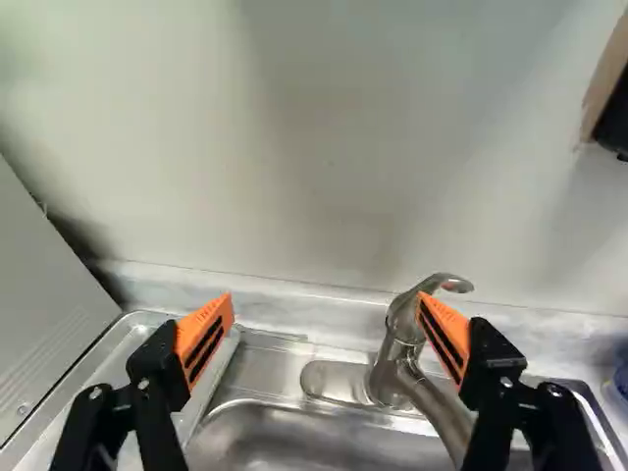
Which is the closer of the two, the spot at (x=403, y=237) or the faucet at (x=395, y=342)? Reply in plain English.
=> Closer: the faucet at (x=395, y=342)
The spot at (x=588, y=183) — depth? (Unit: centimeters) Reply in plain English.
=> That's 23.8 centimetres.
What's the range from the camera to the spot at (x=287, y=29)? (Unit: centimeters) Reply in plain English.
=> Around 20.6 centimetres.
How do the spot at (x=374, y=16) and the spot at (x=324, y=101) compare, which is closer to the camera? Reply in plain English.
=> the spot at (x=374, y=16)
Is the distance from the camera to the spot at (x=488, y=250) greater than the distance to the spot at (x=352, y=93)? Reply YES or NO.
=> YES
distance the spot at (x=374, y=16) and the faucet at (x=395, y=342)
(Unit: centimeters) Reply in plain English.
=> Estimated: 30.7 centimetres.
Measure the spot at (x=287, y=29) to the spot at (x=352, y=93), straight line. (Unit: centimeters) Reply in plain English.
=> Close to 7.8 centimetres.
